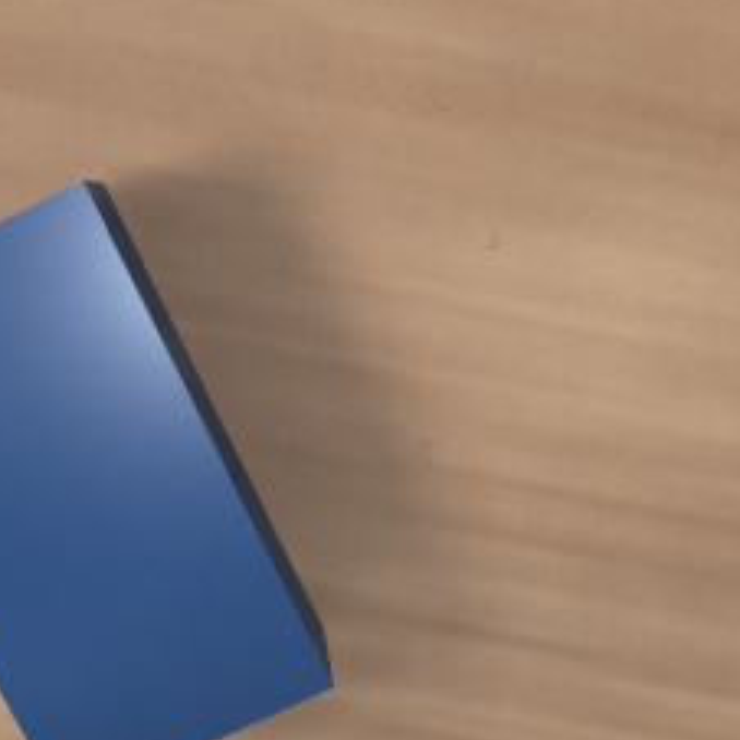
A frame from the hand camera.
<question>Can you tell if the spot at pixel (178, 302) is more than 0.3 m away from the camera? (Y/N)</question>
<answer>N.</answer>
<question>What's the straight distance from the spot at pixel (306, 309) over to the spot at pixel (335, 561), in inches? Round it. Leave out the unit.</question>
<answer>1</answer>
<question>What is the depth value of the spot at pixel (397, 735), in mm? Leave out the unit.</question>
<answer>150</answer>
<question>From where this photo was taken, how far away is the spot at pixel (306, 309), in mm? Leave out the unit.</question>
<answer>144</answer>
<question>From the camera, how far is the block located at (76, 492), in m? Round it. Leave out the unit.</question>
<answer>0.13</answer>
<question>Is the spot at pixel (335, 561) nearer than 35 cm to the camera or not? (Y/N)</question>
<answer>Y.</answer>
